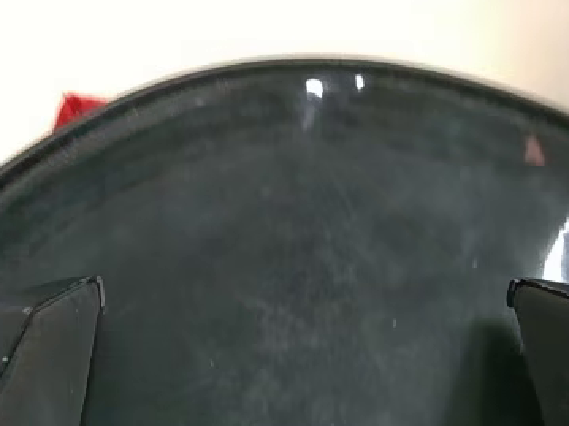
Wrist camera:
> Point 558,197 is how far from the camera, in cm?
Approximately 13.8 cm.
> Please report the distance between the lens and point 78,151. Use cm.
I'd estimate 12.4 cm.
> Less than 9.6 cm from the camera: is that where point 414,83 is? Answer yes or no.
no
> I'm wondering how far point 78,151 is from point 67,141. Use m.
approx 0.004 m
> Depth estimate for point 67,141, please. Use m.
It's 0.125 m away.
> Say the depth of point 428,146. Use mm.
About 141 mm.
